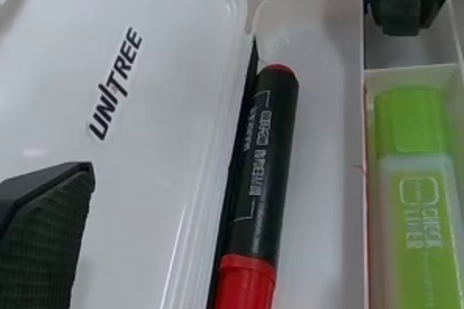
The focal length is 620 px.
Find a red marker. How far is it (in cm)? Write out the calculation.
Location: (249, 269)
Edge pixels: (231, 217), (279, 225)
Span in pixels = sqrt((279 - 231)^2 + (225 - 217)^2) = 49 px
Actual span ≈ 1.6 cm
Depth = focal length * actual span / span in pixels = 620 * 1.6 / 49 = 20.2 cm
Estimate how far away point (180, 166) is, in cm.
21.5
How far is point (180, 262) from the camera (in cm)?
19.8
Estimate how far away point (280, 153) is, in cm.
22.6
